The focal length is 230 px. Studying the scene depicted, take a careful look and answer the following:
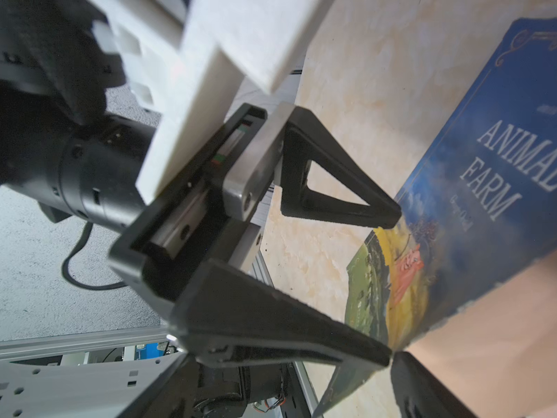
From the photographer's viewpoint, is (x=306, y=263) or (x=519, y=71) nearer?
(x=519, y=71)

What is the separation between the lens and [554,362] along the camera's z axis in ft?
0.335

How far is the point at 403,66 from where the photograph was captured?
205 millimetres

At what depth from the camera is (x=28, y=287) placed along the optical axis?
0.485 metres

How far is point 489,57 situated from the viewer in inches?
5.63

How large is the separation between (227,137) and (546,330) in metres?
0.180

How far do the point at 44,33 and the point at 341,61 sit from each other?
0.931ft

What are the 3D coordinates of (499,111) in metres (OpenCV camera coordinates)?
(0.125, -0.051, 0.126)

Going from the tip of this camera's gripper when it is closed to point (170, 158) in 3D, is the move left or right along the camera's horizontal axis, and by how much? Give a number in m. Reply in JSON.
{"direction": "left", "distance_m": 0.045}

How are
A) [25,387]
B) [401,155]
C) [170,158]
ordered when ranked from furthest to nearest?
[25,387] → [401,155] → [170,158]

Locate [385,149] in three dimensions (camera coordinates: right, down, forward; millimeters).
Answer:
(102, -52, 217)

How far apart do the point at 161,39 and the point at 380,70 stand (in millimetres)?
232

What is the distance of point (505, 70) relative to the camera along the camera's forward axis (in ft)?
0.431

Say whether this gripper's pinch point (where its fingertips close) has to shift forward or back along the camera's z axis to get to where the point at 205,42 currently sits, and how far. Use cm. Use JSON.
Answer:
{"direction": "back", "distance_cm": 3.5}

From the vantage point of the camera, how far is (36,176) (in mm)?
106

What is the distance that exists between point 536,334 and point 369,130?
19.0cm

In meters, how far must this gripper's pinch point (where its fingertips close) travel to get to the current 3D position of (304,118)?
0.102

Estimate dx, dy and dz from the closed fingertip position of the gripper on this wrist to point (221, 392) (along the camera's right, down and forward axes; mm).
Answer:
(-89, 178, 223)

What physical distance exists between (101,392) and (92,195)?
26.7cm

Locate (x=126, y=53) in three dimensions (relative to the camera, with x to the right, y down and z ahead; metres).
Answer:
(-0.045, -0.043, 0.075)

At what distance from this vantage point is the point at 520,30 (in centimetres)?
13.0

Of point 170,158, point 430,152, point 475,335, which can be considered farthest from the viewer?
point 430,152

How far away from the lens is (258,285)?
7.6 cm

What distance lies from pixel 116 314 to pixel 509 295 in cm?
71.2

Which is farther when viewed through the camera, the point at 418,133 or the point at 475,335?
the point at 418,133

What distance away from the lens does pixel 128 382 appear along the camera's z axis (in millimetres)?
267

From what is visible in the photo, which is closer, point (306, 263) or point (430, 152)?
point (430, 152)
